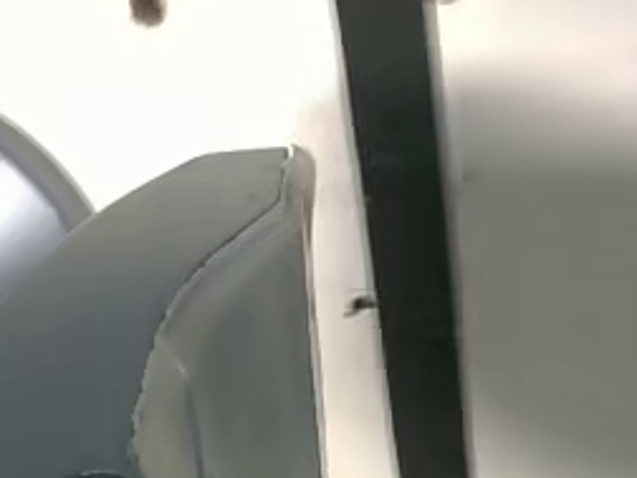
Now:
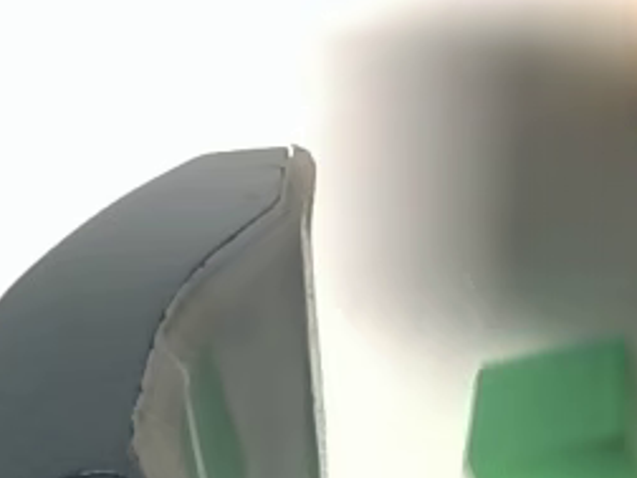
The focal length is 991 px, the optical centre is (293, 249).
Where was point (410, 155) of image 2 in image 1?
out of view
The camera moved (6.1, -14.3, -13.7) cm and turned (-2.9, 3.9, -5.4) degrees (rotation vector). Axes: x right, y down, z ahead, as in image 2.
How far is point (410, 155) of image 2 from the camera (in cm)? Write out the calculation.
Same point in image 1: out of view, so can't triangulate
Depth by eye ≈ 24.5 cm
